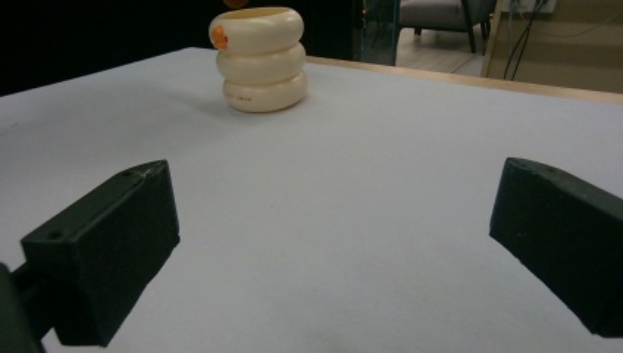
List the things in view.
A cream container with stacked rounded rings, a white tabletop, two dark gripper jaws, a grey chair and some cables are in view.
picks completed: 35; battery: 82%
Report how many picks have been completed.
35 picks have been completed.
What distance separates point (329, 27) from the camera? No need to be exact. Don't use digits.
one hundred fifty-four centimetres
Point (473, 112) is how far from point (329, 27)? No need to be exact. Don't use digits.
one hundred thirty-seven centimetres
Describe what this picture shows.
Two dark gripper jaws are open over a white tabletop, with a cream, ring-shaped stacked container standing near the far edge and a chair in the background.
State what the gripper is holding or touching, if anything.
Nothing
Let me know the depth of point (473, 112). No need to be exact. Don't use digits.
thirty-three centimetres
